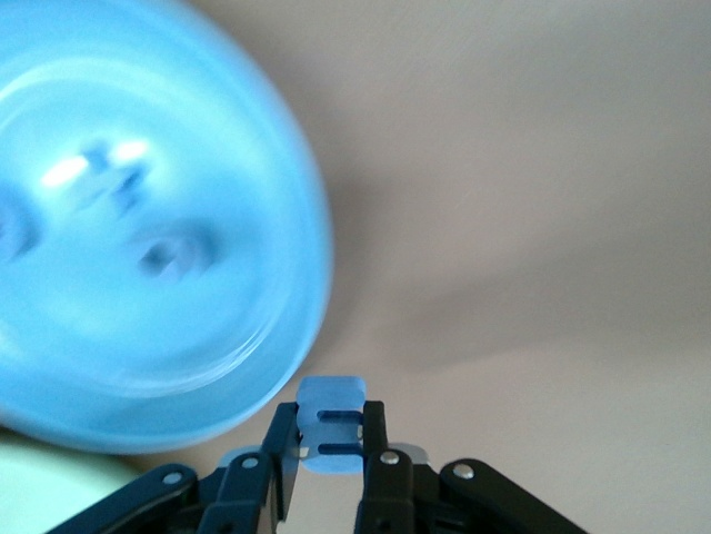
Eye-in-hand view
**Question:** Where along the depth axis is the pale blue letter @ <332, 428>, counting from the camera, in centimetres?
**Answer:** about 14.5 centimetres

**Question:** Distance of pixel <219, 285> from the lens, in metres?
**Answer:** about 0.195 metres

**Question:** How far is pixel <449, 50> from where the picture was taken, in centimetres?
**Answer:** about 16.3 centimetres

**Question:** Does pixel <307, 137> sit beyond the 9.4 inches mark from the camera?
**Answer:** no

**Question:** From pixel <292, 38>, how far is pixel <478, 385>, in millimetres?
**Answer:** about 179 millimetres

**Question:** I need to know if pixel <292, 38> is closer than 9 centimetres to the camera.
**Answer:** no

